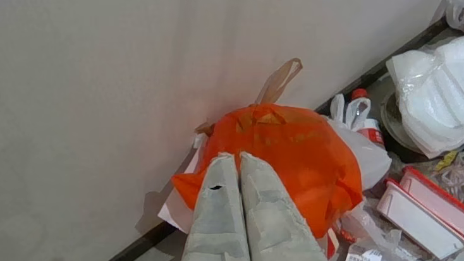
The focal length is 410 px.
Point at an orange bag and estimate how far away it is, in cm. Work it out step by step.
Location: (286, 134)
Edge pixels: (227, 114), (326, 229)
Size in the image = √((326 - 227)² + (229 - 114)²) = 152 px
Physical size ≈ 20.1 cm
Distance = focal length × physical size / size in the image = 410 × 20.1 / 152 = 54.2 cm
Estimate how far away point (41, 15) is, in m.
0.31
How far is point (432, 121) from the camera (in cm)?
76.9
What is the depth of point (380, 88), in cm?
93.1
